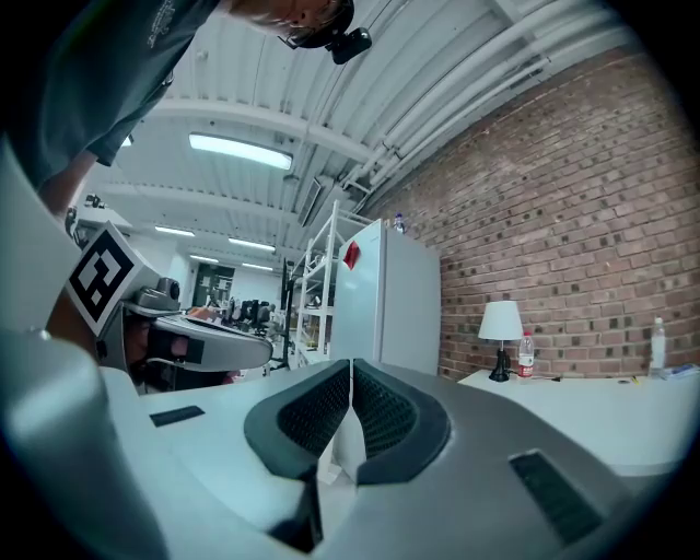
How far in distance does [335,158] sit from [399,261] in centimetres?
175.7

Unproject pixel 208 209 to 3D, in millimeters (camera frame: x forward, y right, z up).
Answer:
(2724, -3031, 1468)

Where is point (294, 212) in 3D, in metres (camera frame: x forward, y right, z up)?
(2.991, -1.086, 1.273)

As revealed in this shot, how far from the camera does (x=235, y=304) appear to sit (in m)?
4.31

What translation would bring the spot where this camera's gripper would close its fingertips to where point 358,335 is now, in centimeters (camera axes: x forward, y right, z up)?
(71.3, 4.4, -23.8)

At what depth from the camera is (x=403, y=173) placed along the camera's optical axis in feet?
5.22

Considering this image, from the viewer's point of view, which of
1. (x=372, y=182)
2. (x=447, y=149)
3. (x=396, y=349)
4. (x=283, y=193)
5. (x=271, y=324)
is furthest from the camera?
(x=271, y=324)

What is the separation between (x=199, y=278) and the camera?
4.01 meters

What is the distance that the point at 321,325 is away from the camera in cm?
116.8

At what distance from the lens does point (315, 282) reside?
6.990ft

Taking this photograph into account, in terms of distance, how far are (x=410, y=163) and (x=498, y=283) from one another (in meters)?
1.43

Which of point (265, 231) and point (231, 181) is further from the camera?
point (265, 231)

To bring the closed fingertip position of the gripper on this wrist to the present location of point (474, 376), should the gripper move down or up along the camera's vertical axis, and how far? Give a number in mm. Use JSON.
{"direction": "down", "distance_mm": 418}

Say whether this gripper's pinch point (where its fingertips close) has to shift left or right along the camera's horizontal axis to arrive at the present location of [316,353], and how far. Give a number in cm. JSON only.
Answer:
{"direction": "left", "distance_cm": 31.2}

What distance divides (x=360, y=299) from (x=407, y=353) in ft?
1.25

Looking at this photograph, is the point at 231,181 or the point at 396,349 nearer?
the point at 396,349

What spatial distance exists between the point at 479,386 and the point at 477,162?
1371mm

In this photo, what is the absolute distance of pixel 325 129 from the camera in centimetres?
136.7

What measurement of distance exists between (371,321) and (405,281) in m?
0.28

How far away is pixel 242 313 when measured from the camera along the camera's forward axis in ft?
14.87

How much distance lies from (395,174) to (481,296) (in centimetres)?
155.2

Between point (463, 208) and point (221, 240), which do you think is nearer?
point (463, 208)

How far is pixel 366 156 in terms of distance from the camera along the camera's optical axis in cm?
157.5

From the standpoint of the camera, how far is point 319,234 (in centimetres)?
168.0

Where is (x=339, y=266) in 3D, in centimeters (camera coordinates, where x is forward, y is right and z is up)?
(118.6, -8.1, 8.7)

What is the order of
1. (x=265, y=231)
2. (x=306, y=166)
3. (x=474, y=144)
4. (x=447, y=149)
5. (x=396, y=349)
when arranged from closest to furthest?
(x=396, y=349), (x=474, y=144), (x=447, y=149), (x=306, y=166), (x=265, y=231)

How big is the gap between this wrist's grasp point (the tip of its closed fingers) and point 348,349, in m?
0.84
